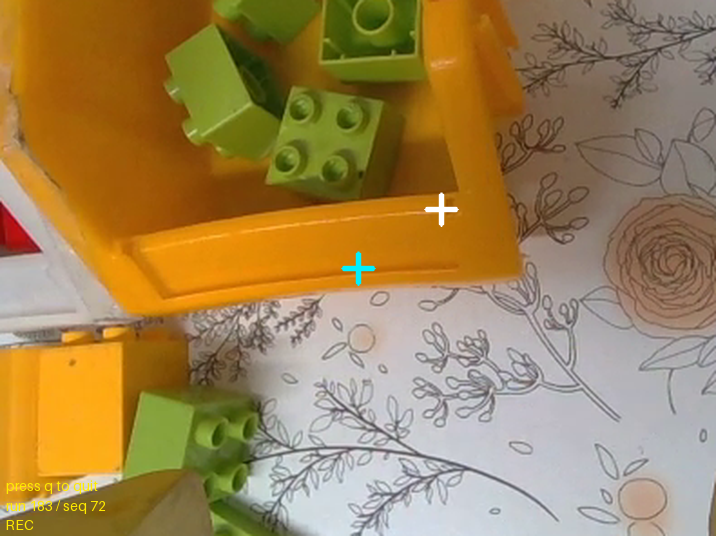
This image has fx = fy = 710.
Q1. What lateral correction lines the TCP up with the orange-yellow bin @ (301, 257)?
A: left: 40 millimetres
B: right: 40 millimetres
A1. A

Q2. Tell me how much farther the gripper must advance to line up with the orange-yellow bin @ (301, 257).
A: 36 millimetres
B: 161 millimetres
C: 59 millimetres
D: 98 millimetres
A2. D

